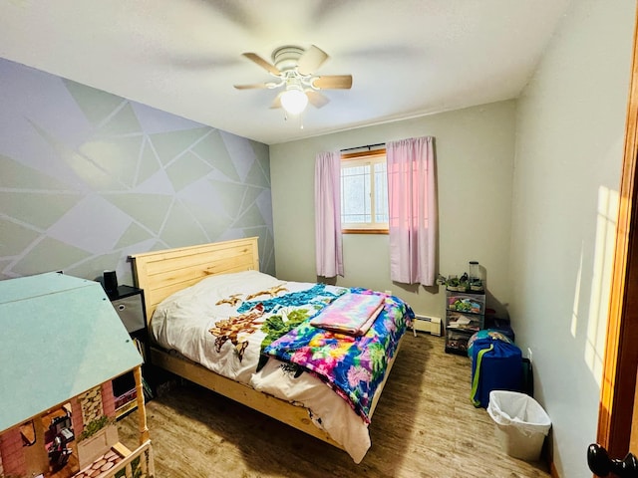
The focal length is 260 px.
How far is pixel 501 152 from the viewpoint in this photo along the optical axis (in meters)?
2.76

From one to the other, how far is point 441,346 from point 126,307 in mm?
3109

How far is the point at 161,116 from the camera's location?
273cm

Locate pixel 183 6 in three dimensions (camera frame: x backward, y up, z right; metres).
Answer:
(-1.39, 1.22, -0.71)

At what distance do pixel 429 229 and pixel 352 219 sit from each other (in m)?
1.05

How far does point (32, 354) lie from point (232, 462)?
128cm

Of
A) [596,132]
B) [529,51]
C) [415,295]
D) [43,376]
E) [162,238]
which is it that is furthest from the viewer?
[415,295]

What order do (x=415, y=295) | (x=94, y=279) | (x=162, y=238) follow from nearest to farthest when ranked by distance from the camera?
(x=94, y=279) < (x=162, y=238) < (x=415, y=295)

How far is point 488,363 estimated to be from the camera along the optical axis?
1.95 meters

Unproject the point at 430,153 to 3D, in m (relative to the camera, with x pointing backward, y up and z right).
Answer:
(-3.00, 0.97, 1.26)

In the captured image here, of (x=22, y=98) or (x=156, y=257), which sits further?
(x=156, y=257)

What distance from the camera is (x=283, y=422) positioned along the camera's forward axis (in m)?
1.81

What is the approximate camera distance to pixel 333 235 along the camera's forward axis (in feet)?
12.1

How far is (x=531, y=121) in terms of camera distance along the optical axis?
213 cm

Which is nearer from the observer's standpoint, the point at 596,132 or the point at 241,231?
the point at 596,132

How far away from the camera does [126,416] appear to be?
81.3 inches

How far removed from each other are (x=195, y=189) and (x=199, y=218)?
13.3 inches

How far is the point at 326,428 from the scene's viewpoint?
1.43 metres

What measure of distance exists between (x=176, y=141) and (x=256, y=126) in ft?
3.10

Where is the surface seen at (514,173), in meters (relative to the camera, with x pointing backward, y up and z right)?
(-2.69, 0.66, 1.99)

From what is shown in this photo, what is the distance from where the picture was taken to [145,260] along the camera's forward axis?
2.54 meters

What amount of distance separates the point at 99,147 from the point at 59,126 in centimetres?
27

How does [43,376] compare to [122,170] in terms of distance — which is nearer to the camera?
[43,376]
